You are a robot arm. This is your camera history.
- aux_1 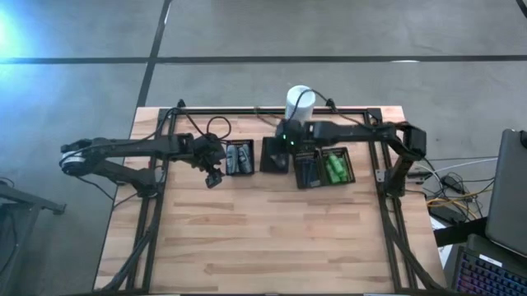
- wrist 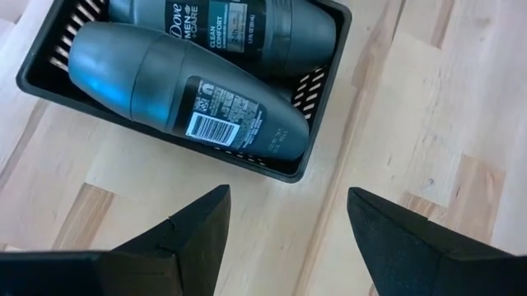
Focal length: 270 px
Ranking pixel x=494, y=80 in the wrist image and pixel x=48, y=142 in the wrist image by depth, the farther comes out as pixel x=494, y=80 in the wrist image.
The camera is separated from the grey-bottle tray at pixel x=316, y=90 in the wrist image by 165 millimetres.
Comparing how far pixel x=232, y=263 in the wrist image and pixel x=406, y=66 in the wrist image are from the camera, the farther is pixel x=406, y=66 in the wrist image.
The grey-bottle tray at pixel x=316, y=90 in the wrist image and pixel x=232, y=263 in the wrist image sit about 137 millimetres from each other.
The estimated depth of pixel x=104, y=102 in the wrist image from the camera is 122 millimetres.
